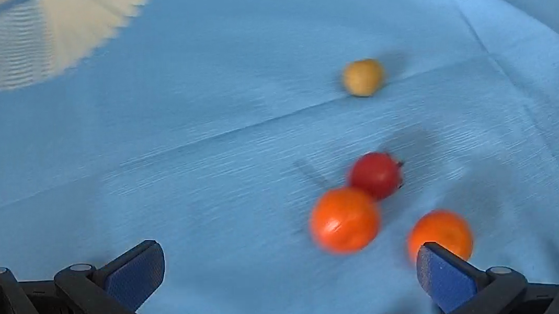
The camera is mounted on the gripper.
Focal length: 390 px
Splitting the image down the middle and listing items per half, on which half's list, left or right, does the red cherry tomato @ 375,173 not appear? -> left
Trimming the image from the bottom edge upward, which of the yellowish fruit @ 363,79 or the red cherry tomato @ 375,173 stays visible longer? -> the yellowish fruit
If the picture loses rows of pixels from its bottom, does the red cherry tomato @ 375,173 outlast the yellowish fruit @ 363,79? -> no
